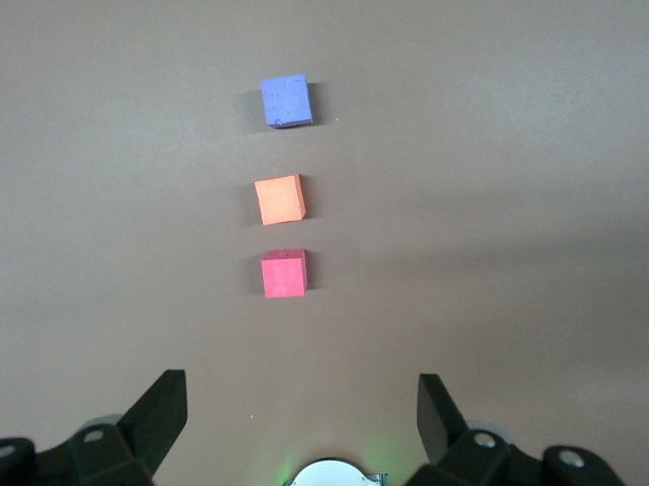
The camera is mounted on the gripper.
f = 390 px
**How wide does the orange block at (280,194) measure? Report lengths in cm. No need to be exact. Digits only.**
6

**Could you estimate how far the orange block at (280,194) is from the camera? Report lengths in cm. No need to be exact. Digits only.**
56

